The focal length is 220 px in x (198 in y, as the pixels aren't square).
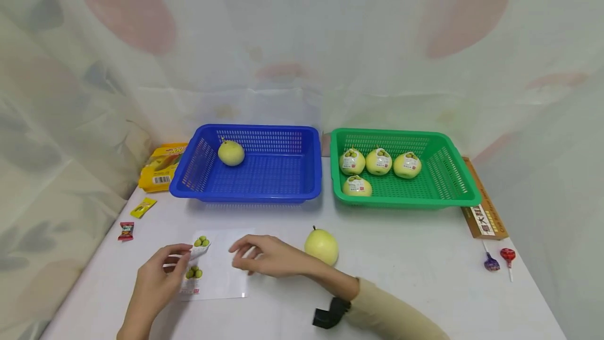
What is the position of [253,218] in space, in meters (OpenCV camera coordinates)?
(-0.145, 0.143, 0.585)

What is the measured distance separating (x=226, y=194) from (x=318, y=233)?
289mm

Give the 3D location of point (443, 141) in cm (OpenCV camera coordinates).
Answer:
(39.4, -9.1, 64.6)

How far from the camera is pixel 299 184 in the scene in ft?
2.145

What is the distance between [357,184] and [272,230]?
0.828ft

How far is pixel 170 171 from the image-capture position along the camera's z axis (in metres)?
0.599

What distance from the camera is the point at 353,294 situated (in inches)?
14.50

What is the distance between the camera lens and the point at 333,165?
0.579 m

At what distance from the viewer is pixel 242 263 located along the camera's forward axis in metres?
0.392

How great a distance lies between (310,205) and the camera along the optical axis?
1.991 ft

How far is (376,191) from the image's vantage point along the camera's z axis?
0.646 meters

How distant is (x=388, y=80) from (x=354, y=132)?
0.179 metres

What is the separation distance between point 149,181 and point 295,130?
1.392ft

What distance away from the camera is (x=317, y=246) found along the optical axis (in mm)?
475

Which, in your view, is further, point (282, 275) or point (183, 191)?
point (183, 191)

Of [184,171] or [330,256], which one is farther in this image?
[184,171]

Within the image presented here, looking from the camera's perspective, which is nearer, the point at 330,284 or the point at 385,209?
the point at 330,284

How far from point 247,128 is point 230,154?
101 mm

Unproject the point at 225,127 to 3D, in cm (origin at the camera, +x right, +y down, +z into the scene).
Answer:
(-24.7, -13.9, 66.0)

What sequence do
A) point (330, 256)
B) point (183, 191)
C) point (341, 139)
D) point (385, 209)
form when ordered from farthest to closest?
point (341, 139)
point (385, 209)
point (183, 191)
point (330, 256)

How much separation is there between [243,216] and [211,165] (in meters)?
0.213

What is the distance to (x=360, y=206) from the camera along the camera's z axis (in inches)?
24.12

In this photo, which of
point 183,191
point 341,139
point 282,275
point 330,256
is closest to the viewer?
point 282,275
